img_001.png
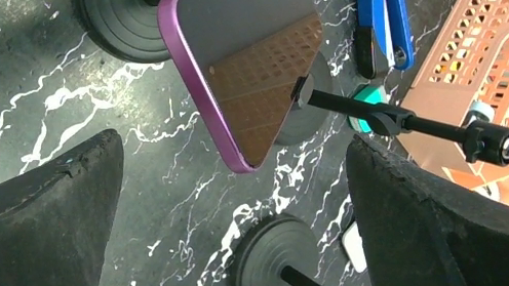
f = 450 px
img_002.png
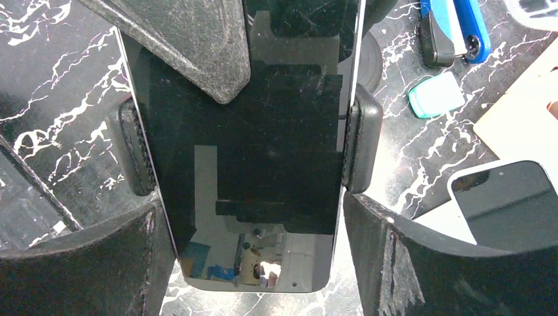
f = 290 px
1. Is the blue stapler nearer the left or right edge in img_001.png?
Right.
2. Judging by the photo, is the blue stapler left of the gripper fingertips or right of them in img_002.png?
Right.
